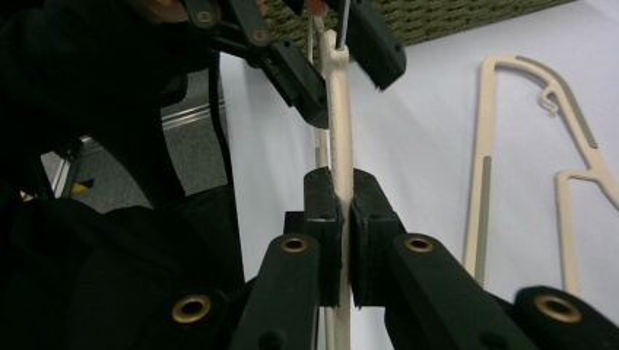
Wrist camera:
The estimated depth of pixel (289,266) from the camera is 6.6 cm.
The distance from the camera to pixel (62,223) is 27.7 cm.
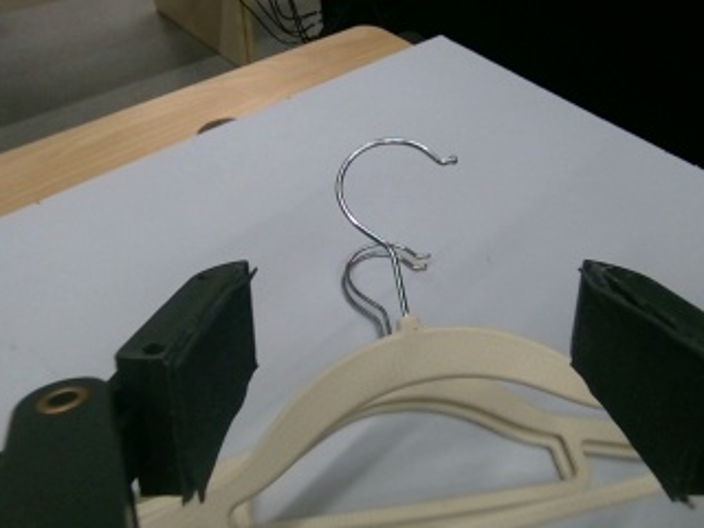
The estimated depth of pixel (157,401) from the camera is 6.8 cm.
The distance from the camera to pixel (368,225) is 31.0 cm.
